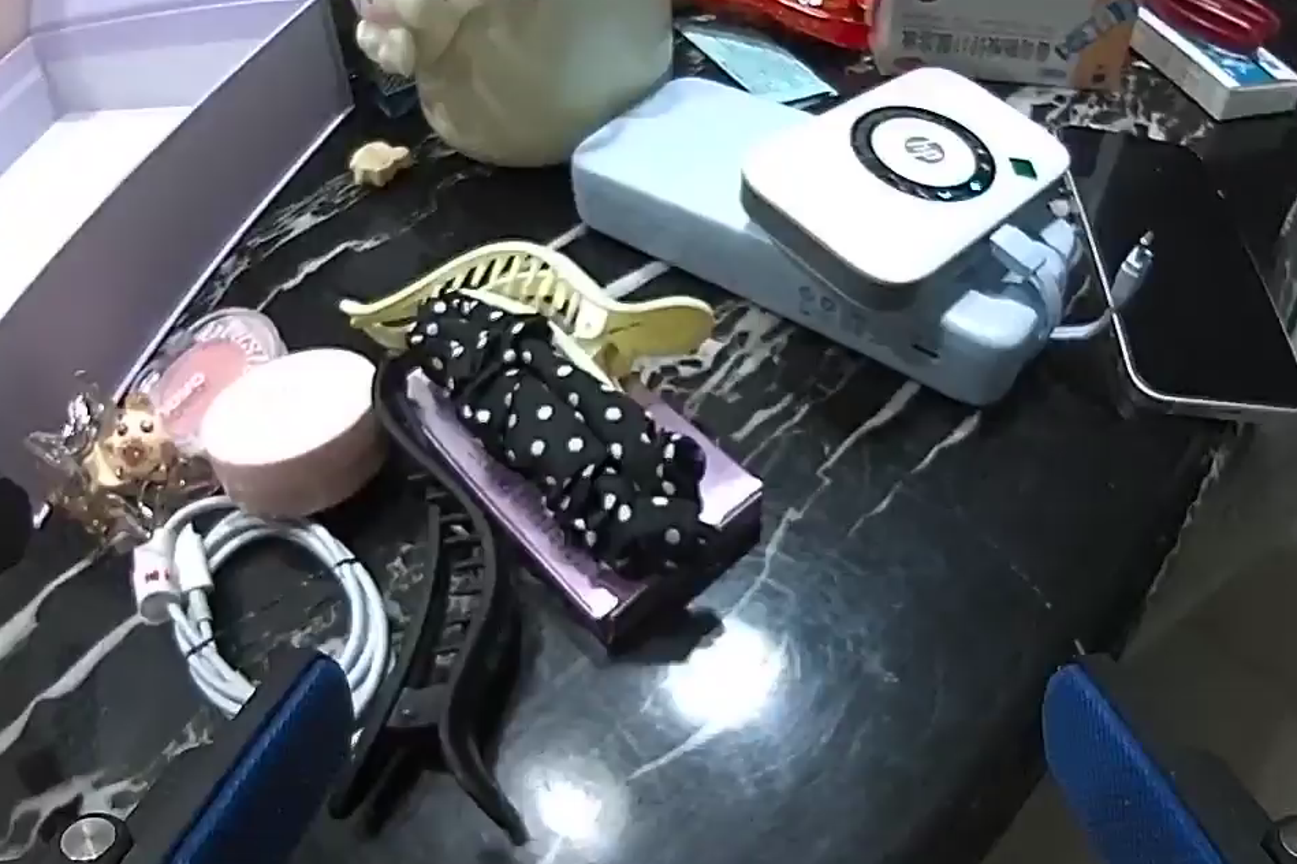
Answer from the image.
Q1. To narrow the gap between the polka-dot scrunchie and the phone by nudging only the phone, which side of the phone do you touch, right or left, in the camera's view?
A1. right

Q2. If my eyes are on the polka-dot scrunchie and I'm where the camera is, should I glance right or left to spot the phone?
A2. right

